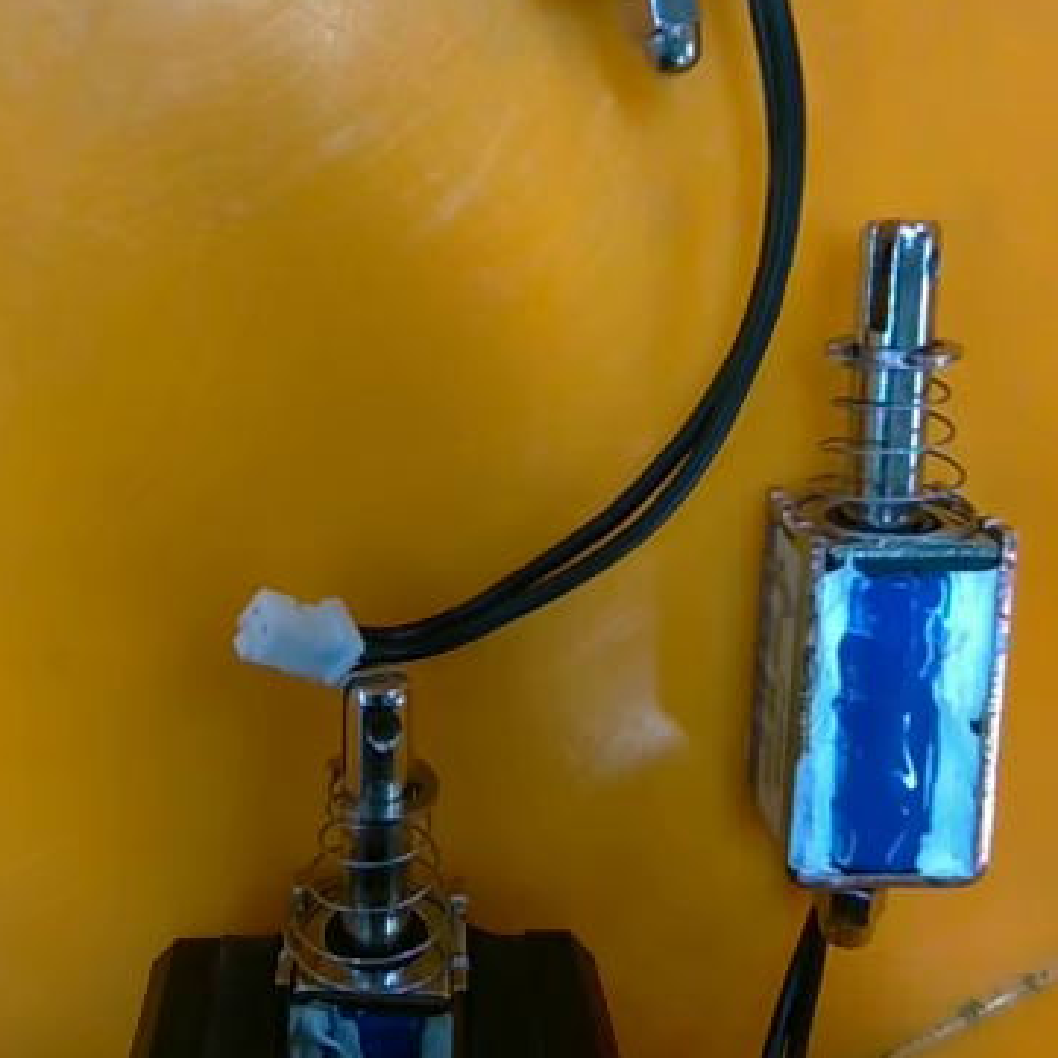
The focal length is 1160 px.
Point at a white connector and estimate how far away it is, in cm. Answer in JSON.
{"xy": [297, 634], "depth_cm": 9.6}
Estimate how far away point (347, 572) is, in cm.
9.7
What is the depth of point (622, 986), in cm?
11.1
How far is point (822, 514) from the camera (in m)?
0.091
